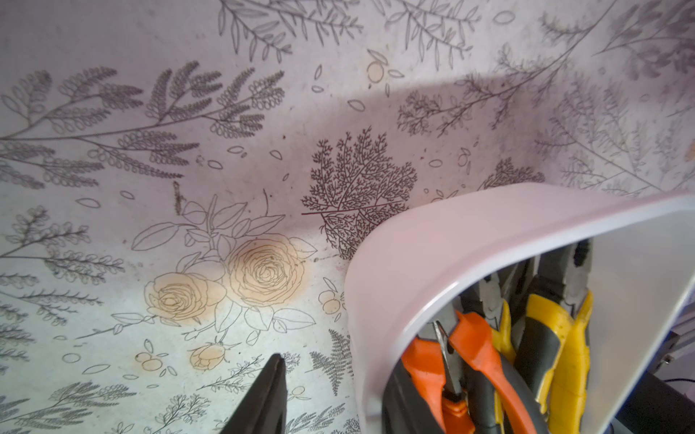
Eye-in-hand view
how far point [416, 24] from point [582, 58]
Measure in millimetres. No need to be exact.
~97 millimeters
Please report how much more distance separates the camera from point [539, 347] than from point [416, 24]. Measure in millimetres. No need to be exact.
~29 millimeters
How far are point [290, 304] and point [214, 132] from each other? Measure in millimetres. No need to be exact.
~87 millimeters
